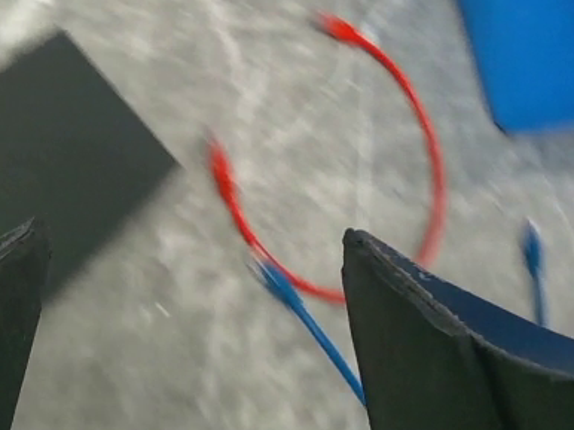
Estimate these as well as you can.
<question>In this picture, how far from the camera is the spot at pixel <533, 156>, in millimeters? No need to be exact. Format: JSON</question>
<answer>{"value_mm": 577}</answer>
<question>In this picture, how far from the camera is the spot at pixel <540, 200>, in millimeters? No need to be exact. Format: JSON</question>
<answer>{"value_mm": 569}</answer>
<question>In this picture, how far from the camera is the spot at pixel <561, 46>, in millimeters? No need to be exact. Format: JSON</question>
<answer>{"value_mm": 475}</answer>
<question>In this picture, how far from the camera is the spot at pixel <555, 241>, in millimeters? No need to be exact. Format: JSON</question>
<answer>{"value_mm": 569}</answer>
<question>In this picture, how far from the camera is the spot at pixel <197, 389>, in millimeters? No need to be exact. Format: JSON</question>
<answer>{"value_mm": 320}</answer>
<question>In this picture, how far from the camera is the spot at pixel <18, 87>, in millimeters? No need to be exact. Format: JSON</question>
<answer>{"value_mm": 264}</answer>
